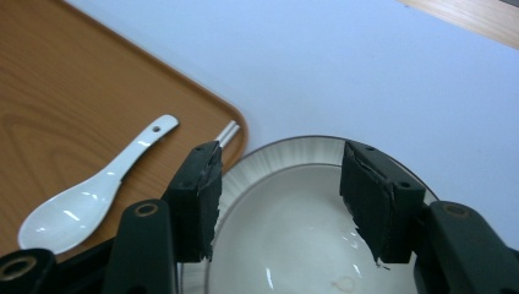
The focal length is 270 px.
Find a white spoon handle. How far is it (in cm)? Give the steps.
Location: (118, 168)
Opposite edges: (110, 175), (172, 116)
Span in pixels = sqrt((172 - 110)**2 + (175 - 116)**2) = 86 px
True span ~ 6.8 cm
Depth = focal length * true span / span in pixels = 270 * 6.8 / 86 = 21.3 cm
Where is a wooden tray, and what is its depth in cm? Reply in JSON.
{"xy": [87, 88], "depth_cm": 25.3}
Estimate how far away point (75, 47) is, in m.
0.275
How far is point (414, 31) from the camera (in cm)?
28.1
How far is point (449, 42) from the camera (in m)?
0.274
